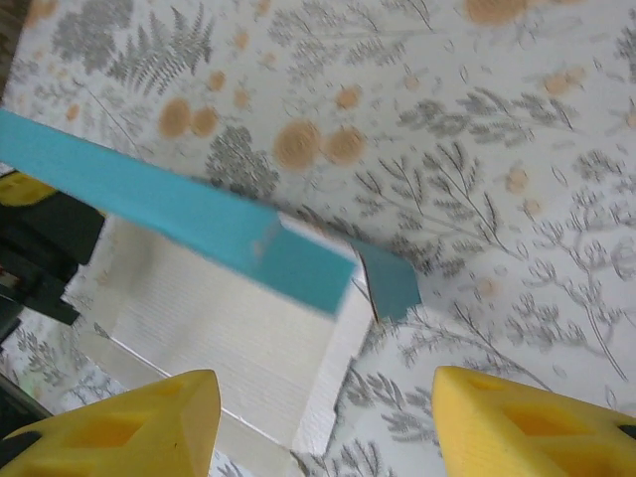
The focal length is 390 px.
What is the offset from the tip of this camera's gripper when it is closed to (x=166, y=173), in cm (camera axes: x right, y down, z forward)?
(-6.6, -6.3, 7.0)

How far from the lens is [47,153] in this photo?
0.186 metres

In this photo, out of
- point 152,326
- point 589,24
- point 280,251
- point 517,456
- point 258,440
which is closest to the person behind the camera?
point 517,456

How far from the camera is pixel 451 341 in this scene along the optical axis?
0.774ft

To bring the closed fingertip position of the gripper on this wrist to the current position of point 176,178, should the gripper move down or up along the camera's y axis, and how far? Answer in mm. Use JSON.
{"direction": "up", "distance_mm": 60}

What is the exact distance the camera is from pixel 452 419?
0.082 meters

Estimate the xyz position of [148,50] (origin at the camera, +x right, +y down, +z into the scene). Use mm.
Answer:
(-184, -201, 410)

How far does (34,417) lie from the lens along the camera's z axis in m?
0.400

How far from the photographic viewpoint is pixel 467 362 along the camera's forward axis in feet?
0.755

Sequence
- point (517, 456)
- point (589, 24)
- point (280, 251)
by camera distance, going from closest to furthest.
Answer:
point (517, 456) < point (280, 251) < point (589, 24)

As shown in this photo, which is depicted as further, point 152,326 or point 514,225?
point 152,326

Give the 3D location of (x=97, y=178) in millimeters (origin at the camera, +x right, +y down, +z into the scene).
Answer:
(-100, -27, 172)

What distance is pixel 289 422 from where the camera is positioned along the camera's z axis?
0.275 meters

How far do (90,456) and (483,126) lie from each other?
256 mm

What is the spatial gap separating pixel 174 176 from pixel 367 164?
6.00 inches

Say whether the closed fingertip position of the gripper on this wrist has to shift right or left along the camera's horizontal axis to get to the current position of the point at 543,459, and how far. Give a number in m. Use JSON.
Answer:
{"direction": "right", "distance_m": 0.031}

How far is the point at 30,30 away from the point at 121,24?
20.4 cm

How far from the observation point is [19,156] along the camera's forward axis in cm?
19.1

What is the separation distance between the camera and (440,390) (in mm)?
89

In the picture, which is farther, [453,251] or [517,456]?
[453,251]

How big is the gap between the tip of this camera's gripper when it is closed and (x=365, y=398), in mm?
177

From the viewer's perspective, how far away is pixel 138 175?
0.546 ft

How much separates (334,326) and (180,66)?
0.299m

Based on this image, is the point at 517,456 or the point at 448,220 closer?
the point at 517,456

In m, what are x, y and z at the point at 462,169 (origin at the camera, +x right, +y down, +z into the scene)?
(0.091, -0.044, 0.248)

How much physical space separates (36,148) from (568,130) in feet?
0.946

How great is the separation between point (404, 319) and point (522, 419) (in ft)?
0.589
